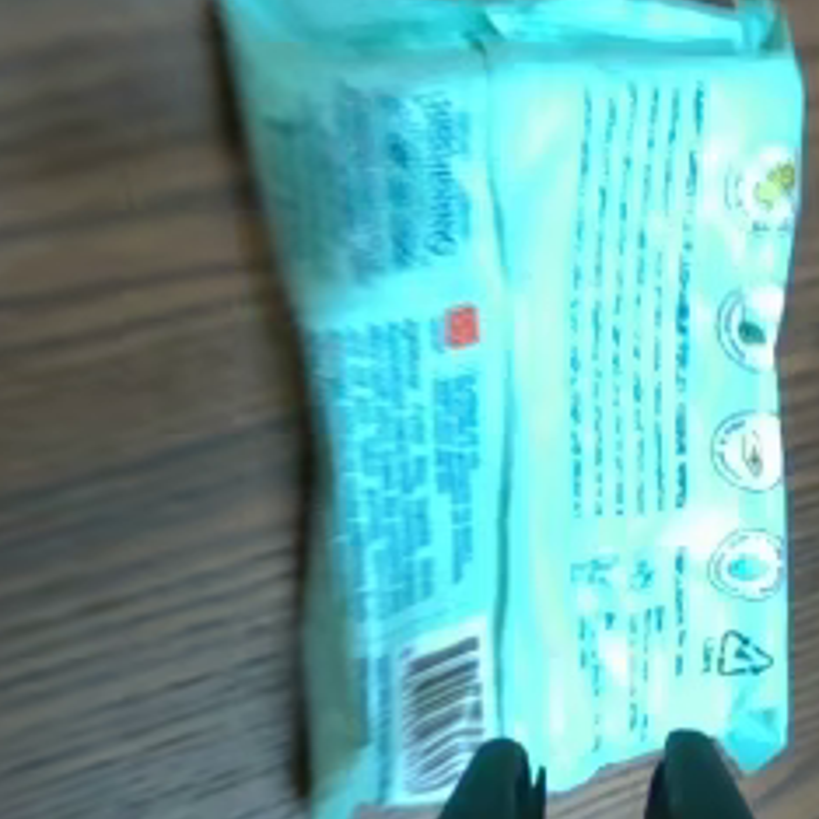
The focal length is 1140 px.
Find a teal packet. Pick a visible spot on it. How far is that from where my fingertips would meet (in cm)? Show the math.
Where the fingertips would meet: at (561, 796), depth: about 9.5 cm
Teal packet: at (526, 145), depth: about 14.1 cm
Ahead = object depth - fingertip depth = 14.1 - 9.5 = 4.6 cm
Right of the fingertips: about -0.5 cm
Down from the fingertips: about -6.5 cm
Total distance = sqrt(ahead^2 + right^2 + down^2) = sqrt(4.6^2 + (-0.5)^2 + (-6.5)^2) = 8.0 cm
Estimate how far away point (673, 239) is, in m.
0.154
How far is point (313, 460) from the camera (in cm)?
16.8
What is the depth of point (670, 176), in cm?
15.0
